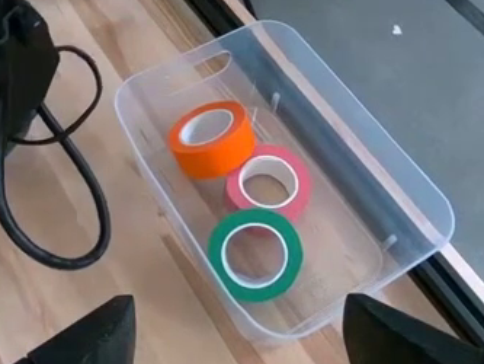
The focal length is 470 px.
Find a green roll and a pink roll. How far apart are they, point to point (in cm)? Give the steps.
Green roll: pixel (253, 290), depth ≈ 30.3 cm
Pink roll: pixel (275, 163), depth ≈ 34.7 cm
Gap across the image ≈ 9.0 cm
Depth gap = 34.7 - 30.3 = 4.4 cm
Distance = √(gap across the image² + depth gap²) = √(9.0² + 4.4²) = 10.0 cm
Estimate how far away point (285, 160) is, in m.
0.343
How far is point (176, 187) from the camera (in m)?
0.367
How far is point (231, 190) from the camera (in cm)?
33.5
